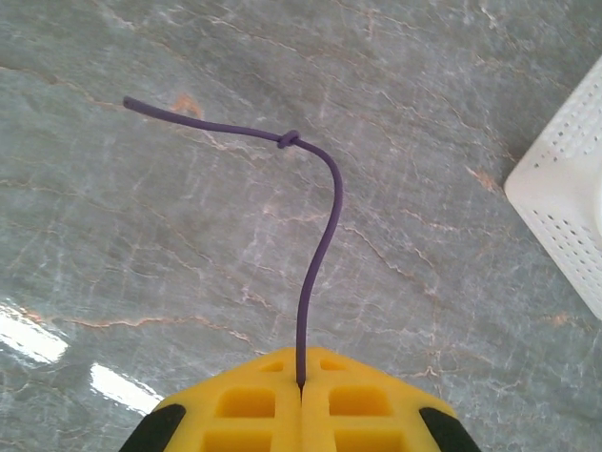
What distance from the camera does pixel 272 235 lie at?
0.250 m

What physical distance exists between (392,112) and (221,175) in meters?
0.132

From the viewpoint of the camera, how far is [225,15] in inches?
8.85

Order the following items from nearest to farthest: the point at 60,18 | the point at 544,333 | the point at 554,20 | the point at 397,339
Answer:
the point at 60,18 < the point at 397,339 < the point at 554,20 < the point at 544,333

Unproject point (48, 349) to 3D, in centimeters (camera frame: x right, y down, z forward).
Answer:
(-14.5, 7.1, 21.1)

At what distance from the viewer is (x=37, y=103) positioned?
0.197 meters

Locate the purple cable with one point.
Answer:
(337, 200)

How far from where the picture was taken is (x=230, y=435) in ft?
0.193

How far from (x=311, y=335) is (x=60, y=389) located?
0.159 meters

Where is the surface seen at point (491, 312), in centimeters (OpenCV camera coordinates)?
(16.5, 7.5, 32.6)

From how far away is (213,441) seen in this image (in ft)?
0.195

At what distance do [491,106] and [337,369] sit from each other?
11.62 inches

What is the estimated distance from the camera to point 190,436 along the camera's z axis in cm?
5.6

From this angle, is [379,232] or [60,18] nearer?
[60,18]

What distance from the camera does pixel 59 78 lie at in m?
0.199

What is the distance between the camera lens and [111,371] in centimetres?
22.4

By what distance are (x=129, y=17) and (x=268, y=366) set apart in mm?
214
